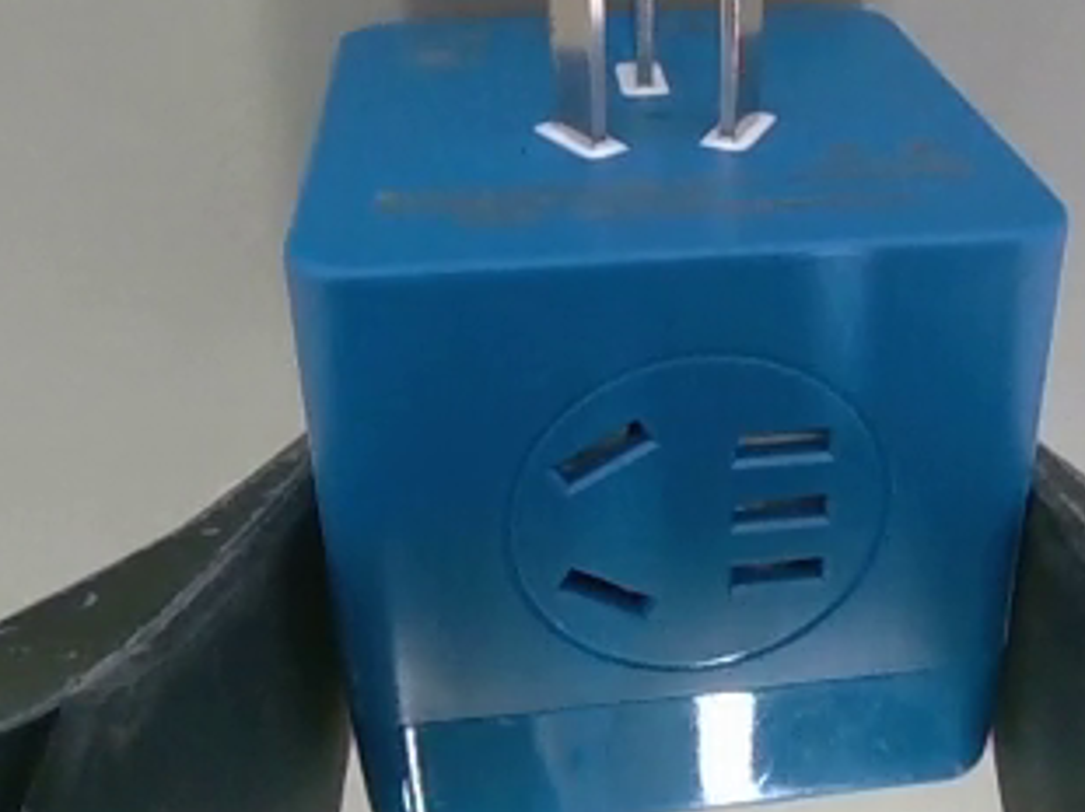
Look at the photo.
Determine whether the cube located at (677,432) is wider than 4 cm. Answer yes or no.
Yes

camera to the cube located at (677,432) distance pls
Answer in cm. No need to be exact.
11

